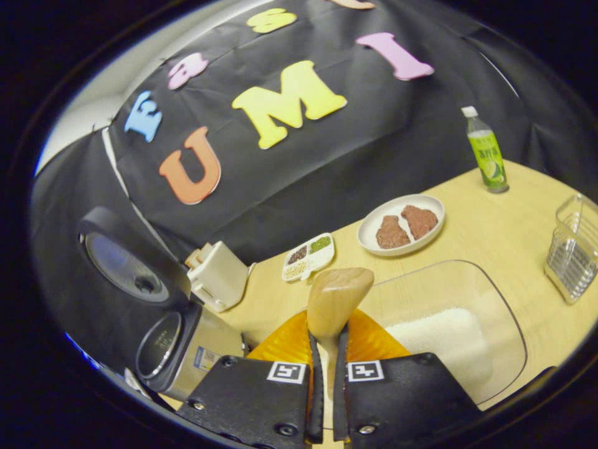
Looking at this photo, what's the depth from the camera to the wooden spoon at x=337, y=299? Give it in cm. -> 9.2 centimeters
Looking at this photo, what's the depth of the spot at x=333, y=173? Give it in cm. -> 65.0 centimeters
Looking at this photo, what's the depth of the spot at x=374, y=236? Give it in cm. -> 44.8 centimeters
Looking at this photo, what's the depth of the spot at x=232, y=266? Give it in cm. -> 60.7 centimeters
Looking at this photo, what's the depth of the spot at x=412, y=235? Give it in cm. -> 37.5 centimeters
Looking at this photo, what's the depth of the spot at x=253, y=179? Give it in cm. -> 70.3 centimeters
